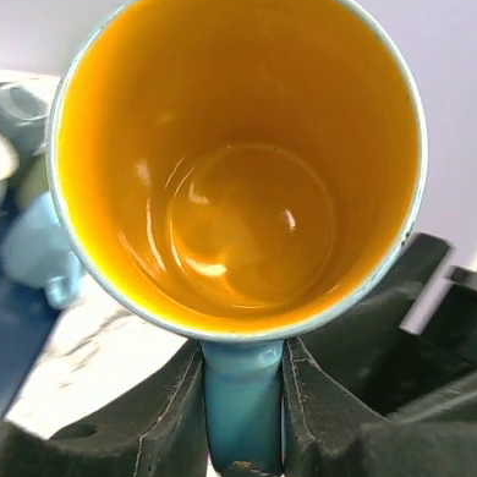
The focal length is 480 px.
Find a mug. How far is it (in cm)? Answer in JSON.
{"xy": [237, 133], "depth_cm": 15.2}
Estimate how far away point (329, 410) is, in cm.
8.5
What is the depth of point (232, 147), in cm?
15.5
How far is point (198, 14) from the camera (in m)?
0.115
